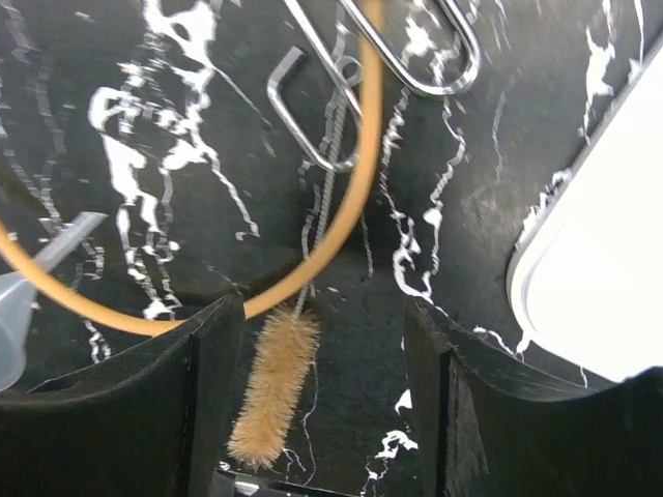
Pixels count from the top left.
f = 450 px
Out of the surface at 80,347 and the surface at 549,322, the one further from the camera is the surface at 80,347.
Out of the surface at 429,417 and the surface at 350,390, the one further from the camera is the surface at 350,390.
Out of the surface at 69,331 and the surface at 372,200, the one further from the camera is the surface at 69,331.
The distance from the camera to the surface at 560,373 is 20.6 cm.
